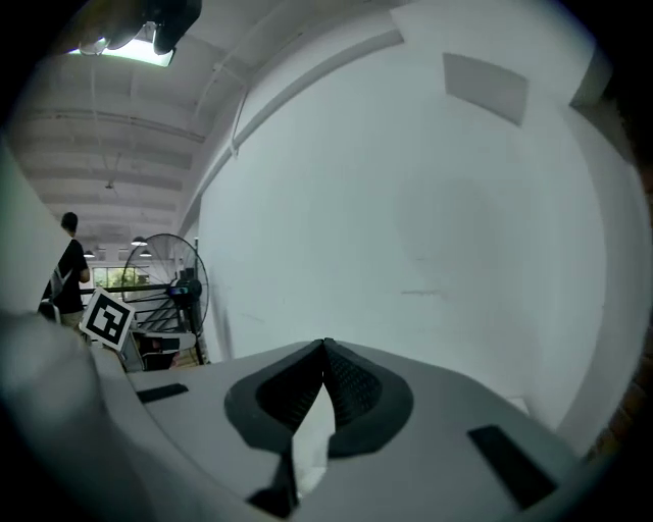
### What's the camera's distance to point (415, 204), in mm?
330 mm

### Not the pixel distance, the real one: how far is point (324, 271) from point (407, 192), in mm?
322 mm

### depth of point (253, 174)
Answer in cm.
74.1 cm

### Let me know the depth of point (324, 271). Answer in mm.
478 mm

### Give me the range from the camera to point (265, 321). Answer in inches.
26.0 in

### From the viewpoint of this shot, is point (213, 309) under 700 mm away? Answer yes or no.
no

